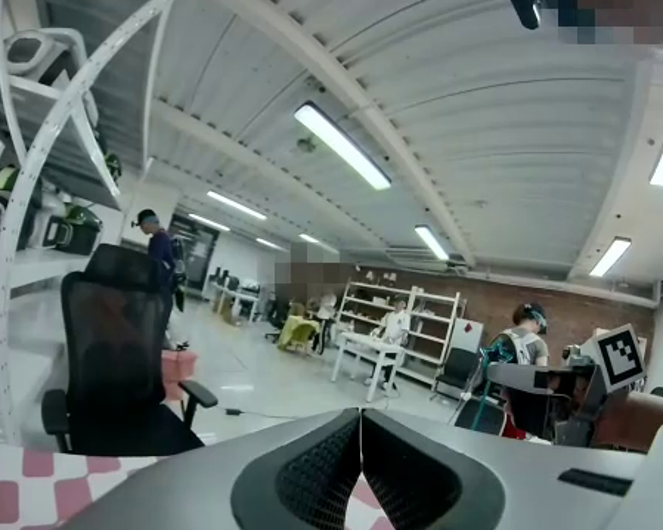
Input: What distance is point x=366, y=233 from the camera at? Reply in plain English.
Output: Measured from the camera, point x=366, y=233 is 474.1 cm away.
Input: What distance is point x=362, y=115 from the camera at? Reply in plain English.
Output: Measured from the camera, point x=362, y=115 is 172.1 cm away.
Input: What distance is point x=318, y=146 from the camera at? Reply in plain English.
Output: Measured from the camera, point x=318, y=146 is 267.4 cm away.
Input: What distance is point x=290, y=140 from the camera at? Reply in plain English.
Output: Measured from the camera, point x=290, y=140 is 271.3 cm away.
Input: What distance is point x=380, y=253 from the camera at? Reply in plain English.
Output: Measured from the camera, point x=380, y=253 is 524.7 cm away.
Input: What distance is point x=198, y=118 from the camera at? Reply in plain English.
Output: Measured from the camera, point x=198, y=118 is 258.7 cm away.
